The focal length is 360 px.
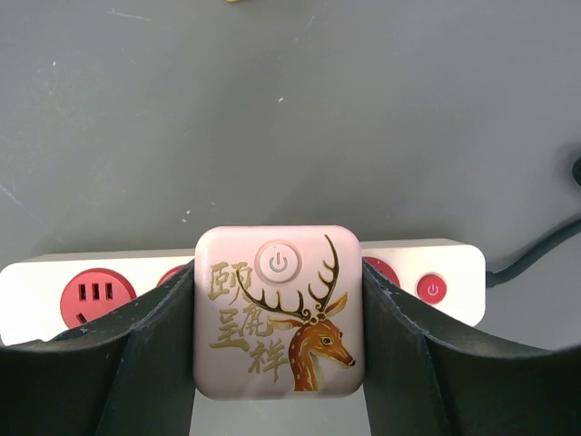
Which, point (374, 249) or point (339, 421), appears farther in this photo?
point (339, 421)

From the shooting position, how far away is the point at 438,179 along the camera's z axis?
21.1 cm

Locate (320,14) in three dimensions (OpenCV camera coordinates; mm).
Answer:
(17, -118, 201)

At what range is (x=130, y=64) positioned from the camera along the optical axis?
195 mm

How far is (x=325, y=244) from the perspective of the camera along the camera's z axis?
0.405 ft

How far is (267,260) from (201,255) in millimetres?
22

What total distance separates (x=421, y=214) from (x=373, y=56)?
0.096 metres

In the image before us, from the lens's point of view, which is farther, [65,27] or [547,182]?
[547,182]

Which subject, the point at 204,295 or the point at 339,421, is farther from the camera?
the point at 339,421

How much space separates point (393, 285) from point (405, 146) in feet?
0.392

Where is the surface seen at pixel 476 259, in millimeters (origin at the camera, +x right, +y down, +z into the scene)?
(99, 20, 187)

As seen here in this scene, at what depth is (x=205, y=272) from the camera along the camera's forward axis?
0.395ft

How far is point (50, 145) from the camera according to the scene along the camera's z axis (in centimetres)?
19.4

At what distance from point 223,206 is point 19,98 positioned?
0.410ft

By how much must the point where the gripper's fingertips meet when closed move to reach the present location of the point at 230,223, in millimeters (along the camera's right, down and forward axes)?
(-31, -19, 55)

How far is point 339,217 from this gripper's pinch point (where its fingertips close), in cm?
7.1

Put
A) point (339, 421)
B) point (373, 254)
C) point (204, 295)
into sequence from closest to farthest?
point (204, 295), point (373, 254), point (339, 421)

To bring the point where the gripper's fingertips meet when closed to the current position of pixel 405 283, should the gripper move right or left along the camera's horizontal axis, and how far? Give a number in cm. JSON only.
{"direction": "right", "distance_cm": 6.3}

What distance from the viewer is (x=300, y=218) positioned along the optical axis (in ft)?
0.678

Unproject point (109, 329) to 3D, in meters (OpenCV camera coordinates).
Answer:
(-0.041, 0.025, 0.080)

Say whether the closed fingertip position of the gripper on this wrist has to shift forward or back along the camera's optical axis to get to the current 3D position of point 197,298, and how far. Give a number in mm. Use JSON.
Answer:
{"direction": "back", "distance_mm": 30}

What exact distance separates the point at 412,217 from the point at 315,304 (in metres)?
0.116

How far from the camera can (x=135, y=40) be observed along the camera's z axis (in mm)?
195

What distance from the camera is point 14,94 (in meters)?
0.192

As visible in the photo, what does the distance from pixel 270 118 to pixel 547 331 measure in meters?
0.217

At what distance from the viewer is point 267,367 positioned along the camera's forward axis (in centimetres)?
11.6

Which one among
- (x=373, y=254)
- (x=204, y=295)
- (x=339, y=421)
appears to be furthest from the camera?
(x=339, y=421)
